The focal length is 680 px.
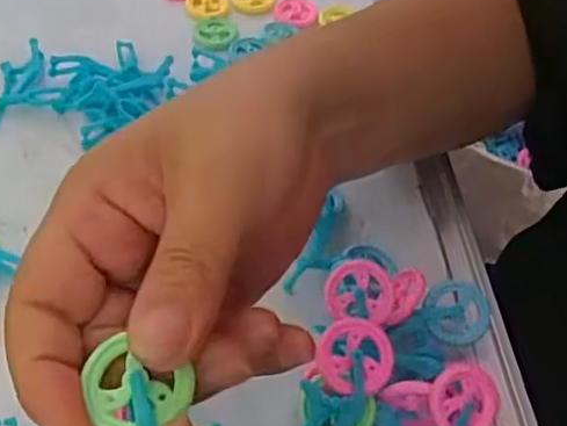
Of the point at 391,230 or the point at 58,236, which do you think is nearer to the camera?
the point at 58,236

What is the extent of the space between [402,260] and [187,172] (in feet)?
0.649

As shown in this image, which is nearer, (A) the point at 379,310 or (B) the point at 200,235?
(B) the point at 200,235

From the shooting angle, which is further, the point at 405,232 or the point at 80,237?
the point at 405,232

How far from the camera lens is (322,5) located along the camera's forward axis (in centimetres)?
47.2

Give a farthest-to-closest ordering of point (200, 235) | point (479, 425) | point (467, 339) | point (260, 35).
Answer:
1. point (260, 35)
2. point (467, 339)
3. point (479, 425)
4. point (200, 235)

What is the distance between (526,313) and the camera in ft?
1.394

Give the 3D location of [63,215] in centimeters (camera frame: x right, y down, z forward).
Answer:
(-6.3, 0.1, 19.4)

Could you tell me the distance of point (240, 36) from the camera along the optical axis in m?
0.442

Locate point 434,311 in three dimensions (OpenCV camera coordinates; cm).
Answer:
(6.8, 4.5, 31.3)

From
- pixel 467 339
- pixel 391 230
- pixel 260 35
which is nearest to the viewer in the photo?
pixel 467 339

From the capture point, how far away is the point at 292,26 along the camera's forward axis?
1.490 ft

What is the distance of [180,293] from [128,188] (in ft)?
0.130

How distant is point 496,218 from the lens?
627mm

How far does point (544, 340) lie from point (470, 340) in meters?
0.136

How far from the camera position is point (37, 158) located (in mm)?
377

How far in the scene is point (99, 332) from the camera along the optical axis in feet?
0.641

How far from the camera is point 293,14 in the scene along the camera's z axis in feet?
1.531

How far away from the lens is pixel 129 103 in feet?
1.261

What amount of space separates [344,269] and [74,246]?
138 millimetres

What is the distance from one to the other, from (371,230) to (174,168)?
191mm

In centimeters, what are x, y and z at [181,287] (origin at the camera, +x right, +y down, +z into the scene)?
(-2.7, 2.0, 18.2)

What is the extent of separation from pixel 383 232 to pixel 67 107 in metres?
0.192
